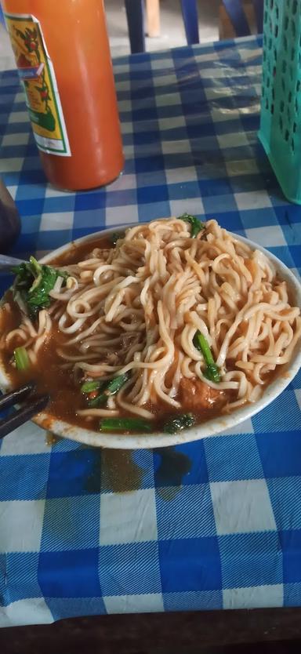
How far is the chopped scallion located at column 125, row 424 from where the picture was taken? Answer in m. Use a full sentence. The distance between the lens and the chopped scallion located at column 125, row 424 is 0.438 meters.
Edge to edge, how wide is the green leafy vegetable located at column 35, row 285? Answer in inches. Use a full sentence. The width across the green leafy vegetable located at column 35, row 285 works out to 1.6 inches.
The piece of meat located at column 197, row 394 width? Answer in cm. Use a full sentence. For the piece of meat located at column 197, row 394, the width is 1.9 centimeters.
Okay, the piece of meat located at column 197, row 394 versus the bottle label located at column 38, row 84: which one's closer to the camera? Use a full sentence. Of the bottle label located at column 38, row 84 and the piece of meat located at column 197, row 394, the one nearer the lens is the piece of meat.
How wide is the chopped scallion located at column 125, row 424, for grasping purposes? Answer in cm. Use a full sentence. The chopped scallion located at column 125, row 424 has a width of 0.8 centimeters.
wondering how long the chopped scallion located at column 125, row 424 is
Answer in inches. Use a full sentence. The actual length of the chopped scallion located at column 125, row 424 is close to 1.2 inches.
